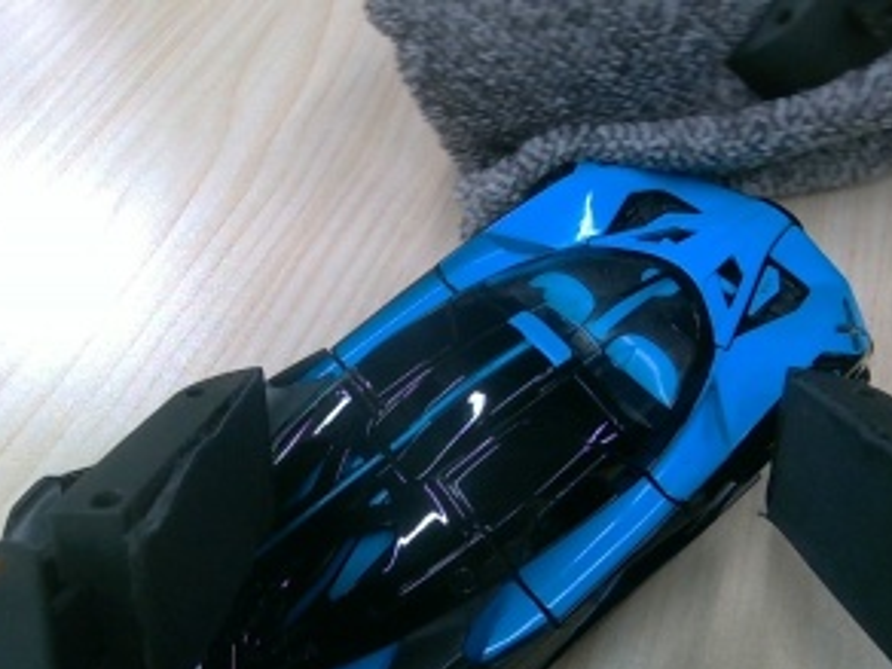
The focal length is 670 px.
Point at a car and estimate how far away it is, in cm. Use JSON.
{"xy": [523, 435], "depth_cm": 9.4}
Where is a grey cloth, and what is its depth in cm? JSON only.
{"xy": [551, 84], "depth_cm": 12.9}
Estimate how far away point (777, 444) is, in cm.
9.9
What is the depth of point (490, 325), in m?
0.105
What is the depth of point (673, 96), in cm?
12.9
